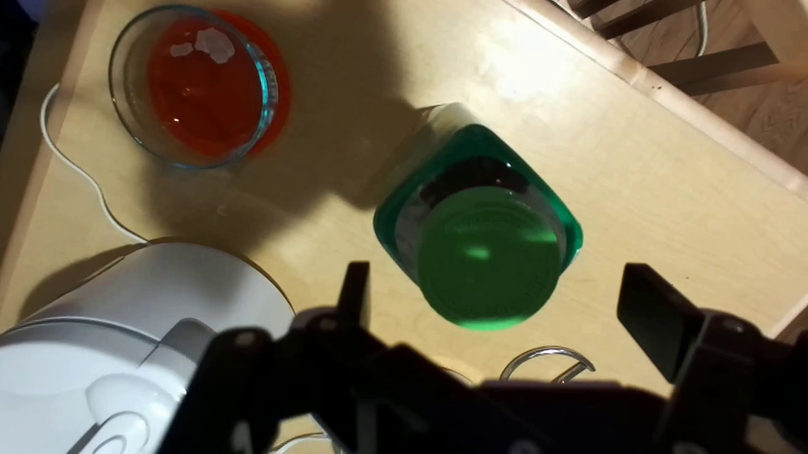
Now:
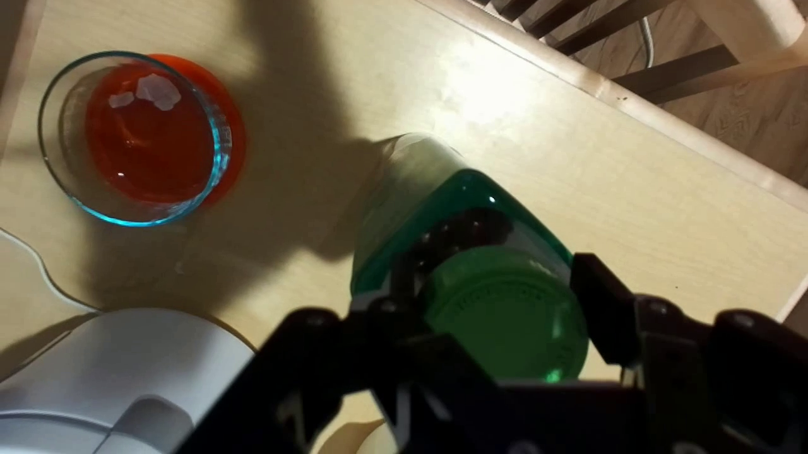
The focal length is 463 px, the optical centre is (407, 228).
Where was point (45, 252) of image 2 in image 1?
[105, 184]
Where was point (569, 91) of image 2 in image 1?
[604, 76]
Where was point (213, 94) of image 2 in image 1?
[264, 51]
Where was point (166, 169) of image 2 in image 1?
[216, 118]
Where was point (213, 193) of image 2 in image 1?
[256, 145]
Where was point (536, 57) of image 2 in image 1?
[576, 39]
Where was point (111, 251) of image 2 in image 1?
[162, 190]
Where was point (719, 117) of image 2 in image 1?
[768, 113]
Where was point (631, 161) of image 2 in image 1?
[658, 150]
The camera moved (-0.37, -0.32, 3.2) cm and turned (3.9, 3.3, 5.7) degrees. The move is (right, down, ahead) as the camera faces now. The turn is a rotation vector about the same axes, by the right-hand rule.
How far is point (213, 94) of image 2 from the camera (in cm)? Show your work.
Same point in image 1: (264, 51)
Lens distortion: small
With the camera's turn undone = (264, 51) rotated by (-3.9, -3.3, -5.7) degrees = (222, 99)
Parallax in x = 222 - 213 = 9 px, too small to triangulate
Estimated depth ~ 44.6 cm
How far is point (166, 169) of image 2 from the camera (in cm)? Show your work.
Same point in image 1: (216, 118)
Lens distortion: small
With the camera's turn undone = (216, 118) rotated by (-3.9, -3.3, -5.7) degrees = (178, 169)
Parallax in x = 178 - 166 = 12 px
Pixels from centre = 178 - 407 = -229 px
Depth = (focal length * move right - pixels from centre * move ahead) / parallax = (463 * (-0.37) - (-229) * 3.2) / 12 = (-171.31 - (-732.8)) / 12 = 561.49 / 12 = 46.8 cm
